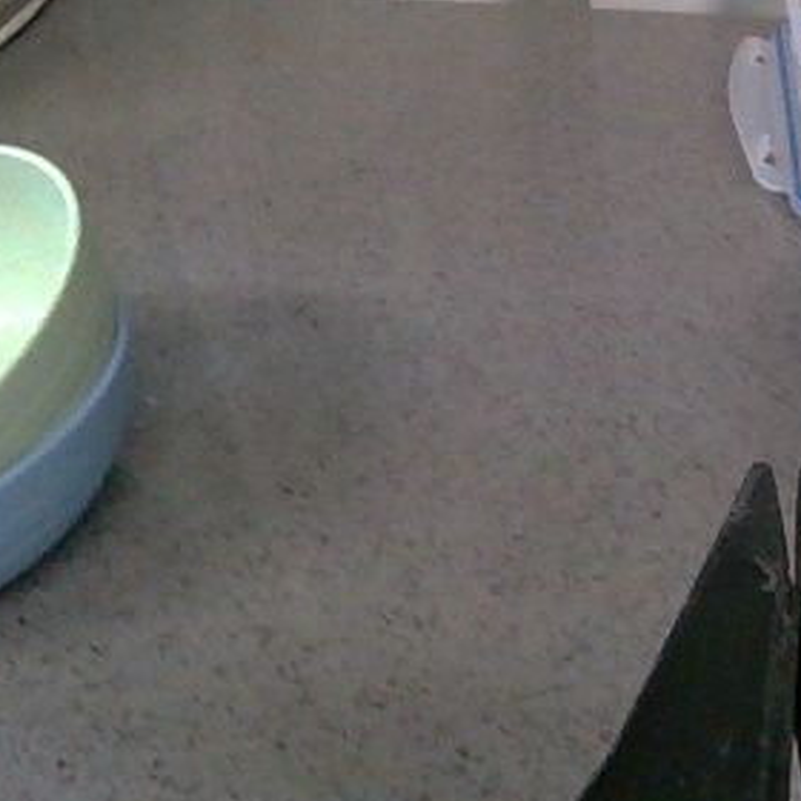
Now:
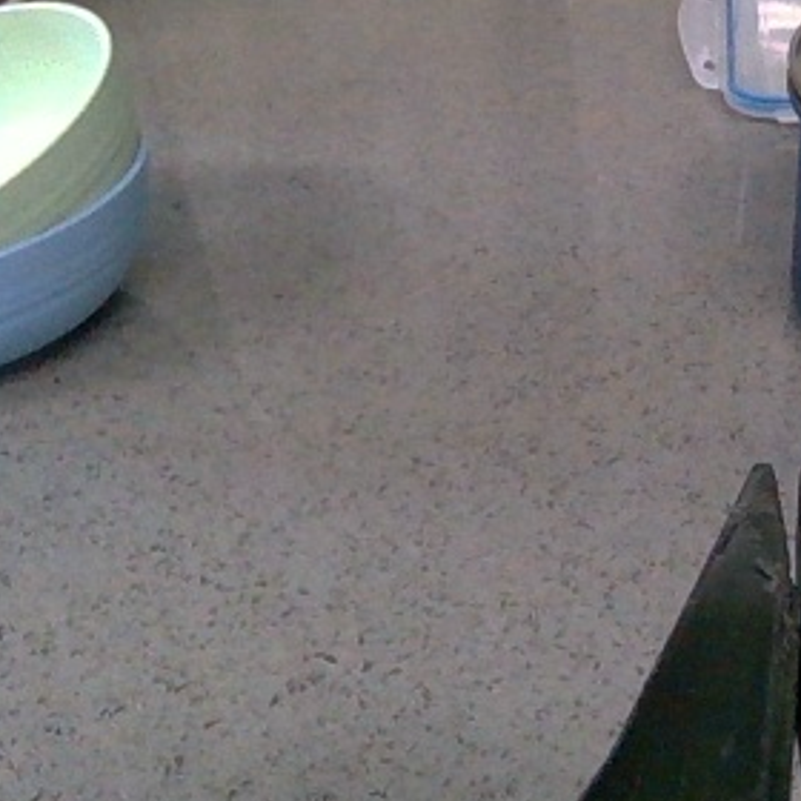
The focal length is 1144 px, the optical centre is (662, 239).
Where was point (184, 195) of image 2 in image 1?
[172, 336]
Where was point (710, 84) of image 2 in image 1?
[772, 184]
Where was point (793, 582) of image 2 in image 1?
on the gripper
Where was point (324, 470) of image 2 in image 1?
[352, 769]
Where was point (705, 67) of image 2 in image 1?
[765, 161]
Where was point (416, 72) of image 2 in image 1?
[433, 157]
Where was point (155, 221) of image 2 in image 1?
[140, 373]
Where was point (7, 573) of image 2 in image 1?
out of view
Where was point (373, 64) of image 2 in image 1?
[384, 144]
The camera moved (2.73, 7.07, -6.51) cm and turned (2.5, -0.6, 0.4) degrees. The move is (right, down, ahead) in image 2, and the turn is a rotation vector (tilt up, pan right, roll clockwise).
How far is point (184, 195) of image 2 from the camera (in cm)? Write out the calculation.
In image 1: (172, 336)
Lens distortion: small
Without the rotation = (172, 336) rotated by (-2.5, 0.6, -0.4) degrees = (185, 389)
Shift in y = 389 - 195 = 194 px
Pixels from centre = 389 - 239 = 150 px
Depth = (focal length * move down - pixels from centre * move ahead) / shift = (1144 * 7.07 - 150 * (-6.51)) / 194 = (8088.08 - (-976.5)) / 194 = 9064.58 / 194 = 46.7 cm
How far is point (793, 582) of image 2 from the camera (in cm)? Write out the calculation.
In image 1: it moves with the camera, so can't triangulate
Estimated depth ≈ 8.3 cm
